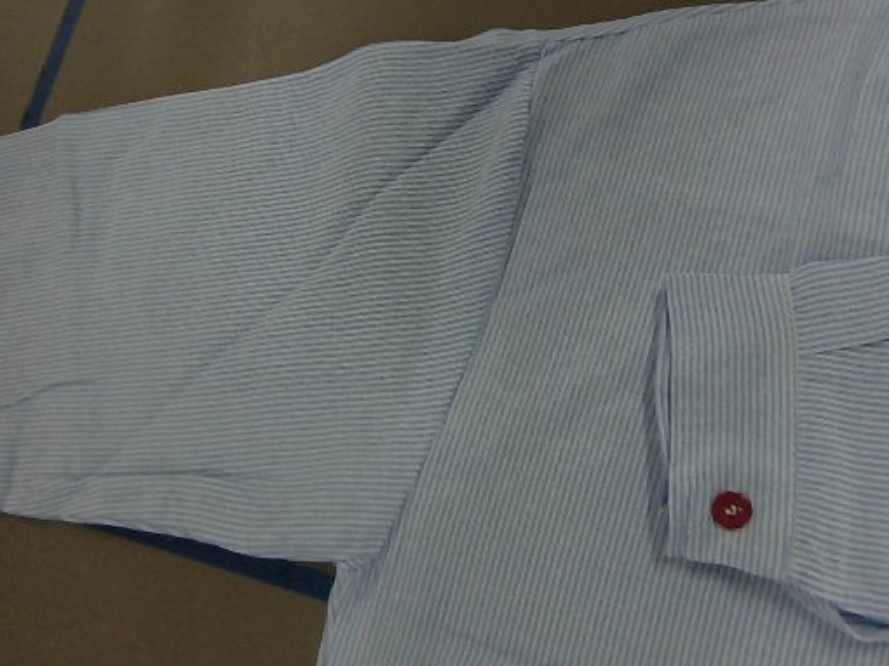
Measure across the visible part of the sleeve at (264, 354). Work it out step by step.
Real span: about 20.0 cm
Edge pixels: (264, 81), (264, 555)
Apparent span = 555 - 81 = 474 px
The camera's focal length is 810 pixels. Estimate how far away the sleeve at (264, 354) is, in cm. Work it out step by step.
Distance from the camera = focal length * real span / apparent span = 810 * 20.0 / 474 = 34.2 cm
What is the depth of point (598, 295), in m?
0.306
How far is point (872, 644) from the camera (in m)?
0.248
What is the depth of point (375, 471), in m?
0.309
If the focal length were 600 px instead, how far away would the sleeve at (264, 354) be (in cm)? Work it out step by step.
Distance from the camera = focal length * real span / apparent span = 600 * 20.0 / 474 = 25.3 cm
